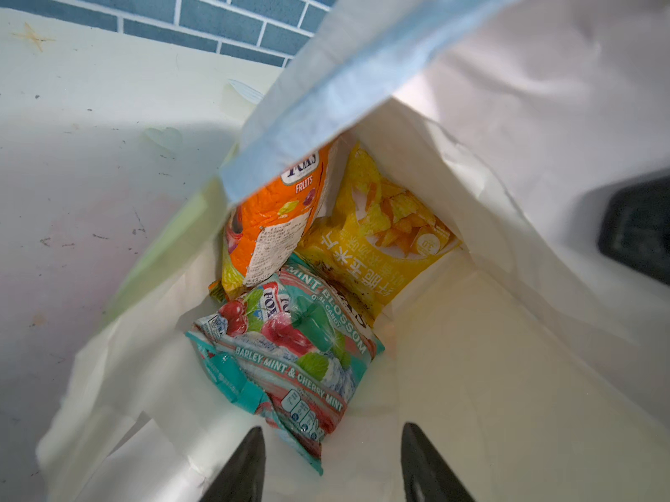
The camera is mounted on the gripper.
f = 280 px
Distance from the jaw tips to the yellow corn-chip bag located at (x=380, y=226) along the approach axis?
18.3 centimetres.
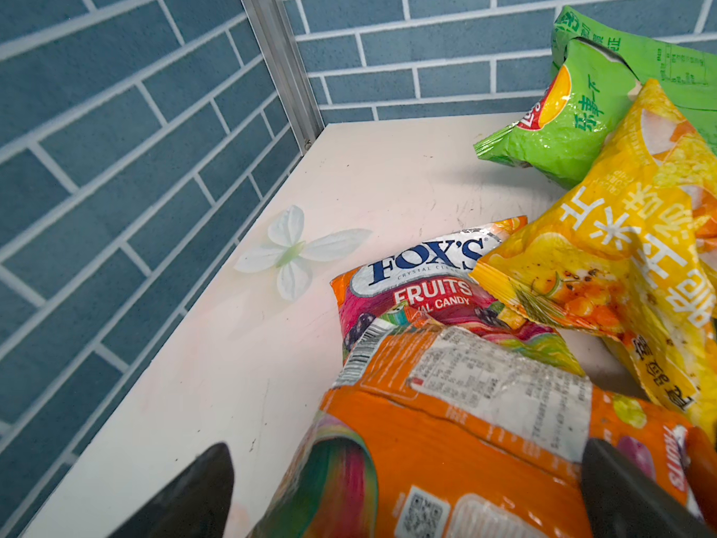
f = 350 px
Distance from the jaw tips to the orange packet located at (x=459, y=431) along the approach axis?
1.1 centimetres.
